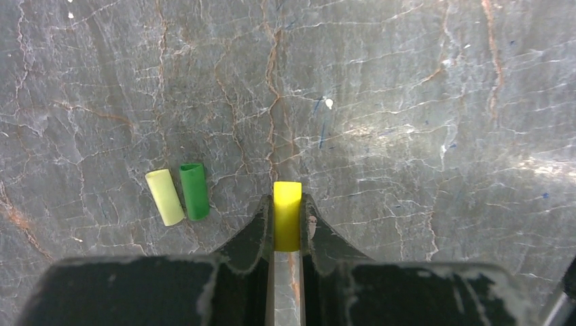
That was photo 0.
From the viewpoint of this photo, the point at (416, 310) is 0.031 metres away.
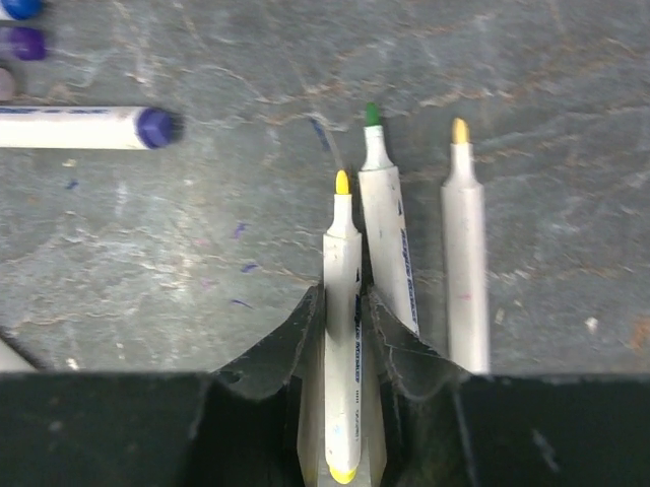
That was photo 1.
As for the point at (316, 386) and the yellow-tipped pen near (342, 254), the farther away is the yellow-tipped pen near (342, 254).
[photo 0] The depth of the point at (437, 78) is 0.141 metres.
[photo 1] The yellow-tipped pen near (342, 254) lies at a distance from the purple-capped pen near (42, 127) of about 0.101 metres.
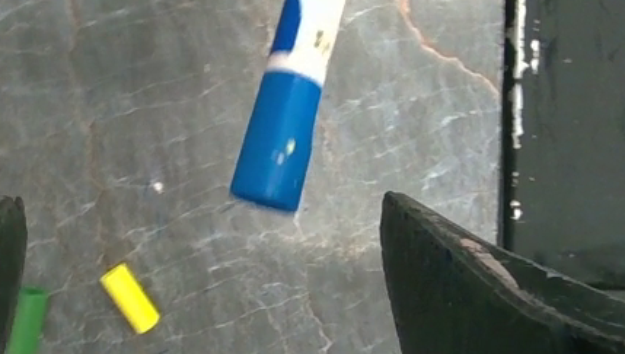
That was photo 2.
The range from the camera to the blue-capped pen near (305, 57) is 0.146 metres.
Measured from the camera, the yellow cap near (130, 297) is 0.275 metres away.
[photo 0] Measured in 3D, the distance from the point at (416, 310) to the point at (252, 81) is 0.132 metres.
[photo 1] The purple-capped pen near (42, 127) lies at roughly 0.139 metres from the camera.
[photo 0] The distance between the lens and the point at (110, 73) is 0.148 metres.
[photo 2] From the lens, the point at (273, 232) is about 0.294 metres away.
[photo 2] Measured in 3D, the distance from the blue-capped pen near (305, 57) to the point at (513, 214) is 0.200 metres.
